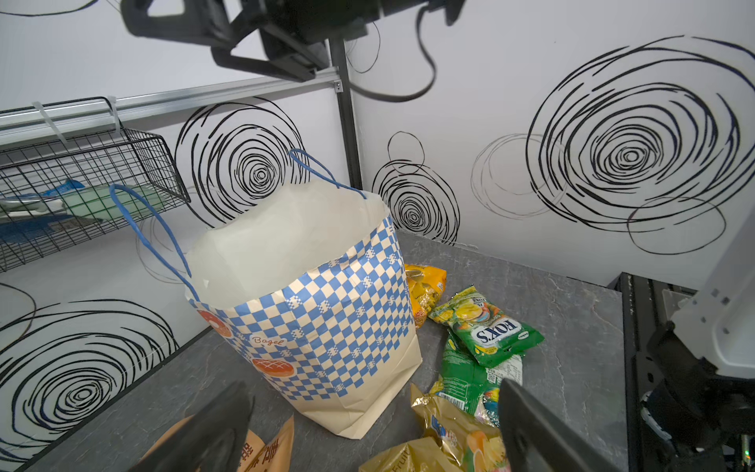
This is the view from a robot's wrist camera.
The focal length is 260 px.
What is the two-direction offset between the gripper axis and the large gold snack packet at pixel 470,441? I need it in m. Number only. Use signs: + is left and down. -0.109, 0.233
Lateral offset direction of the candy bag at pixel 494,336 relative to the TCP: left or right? right
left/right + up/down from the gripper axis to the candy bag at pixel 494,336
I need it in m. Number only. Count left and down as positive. -0.198, 0.236
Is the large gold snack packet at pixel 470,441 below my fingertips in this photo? yes
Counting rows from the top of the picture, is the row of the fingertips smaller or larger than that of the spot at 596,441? smaller
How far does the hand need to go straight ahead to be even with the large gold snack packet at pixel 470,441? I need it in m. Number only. 0.107
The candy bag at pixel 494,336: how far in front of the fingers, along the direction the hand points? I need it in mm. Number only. 254
